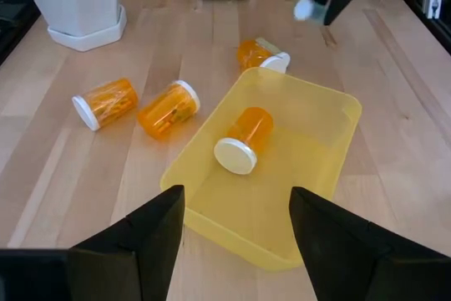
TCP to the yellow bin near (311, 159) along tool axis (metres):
0.19
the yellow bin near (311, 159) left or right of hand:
right
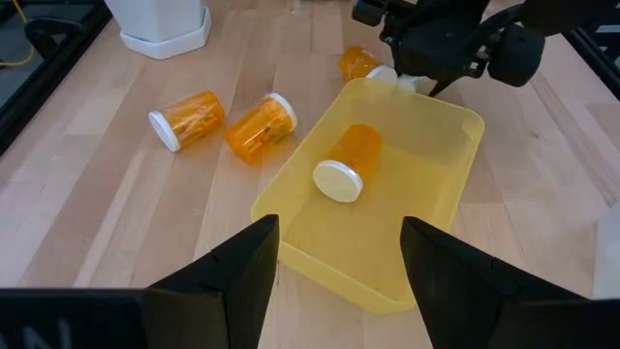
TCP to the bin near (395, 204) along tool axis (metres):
0.17
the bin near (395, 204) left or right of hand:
right
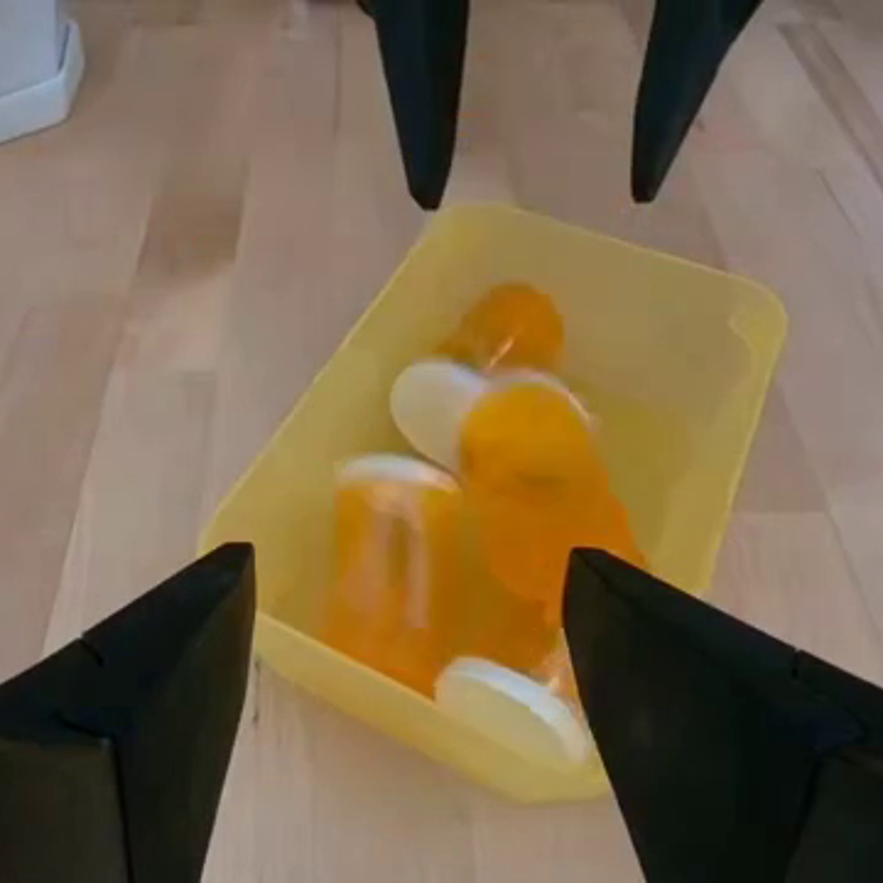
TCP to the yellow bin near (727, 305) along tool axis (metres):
0.18
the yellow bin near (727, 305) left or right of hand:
right
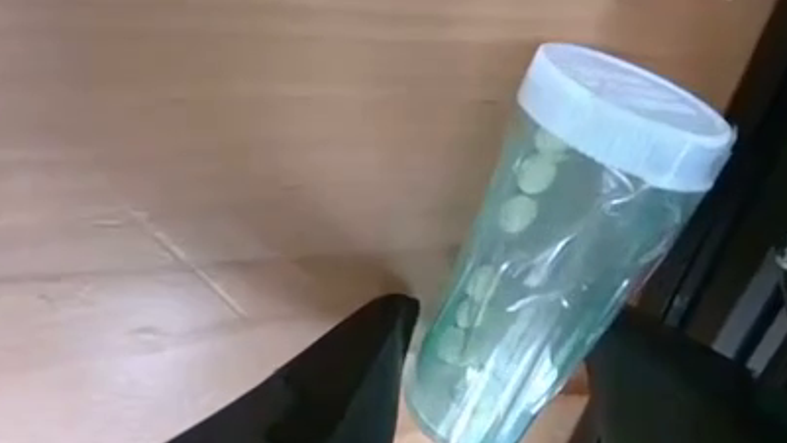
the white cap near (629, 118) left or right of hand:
right
